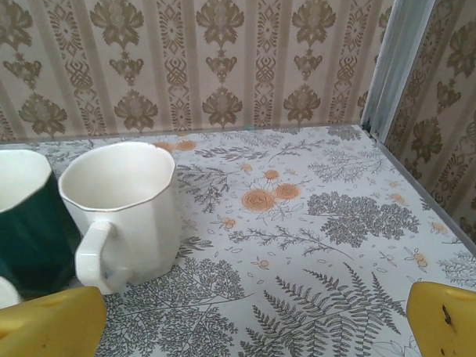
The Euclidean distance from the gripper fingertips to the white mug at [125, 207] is 142 millimeters.
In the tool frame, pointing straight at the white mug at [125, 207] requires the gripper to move down.
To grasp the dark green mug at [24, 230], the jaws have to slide left.
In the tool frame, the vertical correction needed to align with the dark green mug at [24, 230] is 48 millimeters down.
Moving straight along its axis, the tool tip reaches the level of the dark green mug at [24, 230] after 110 millimeters.
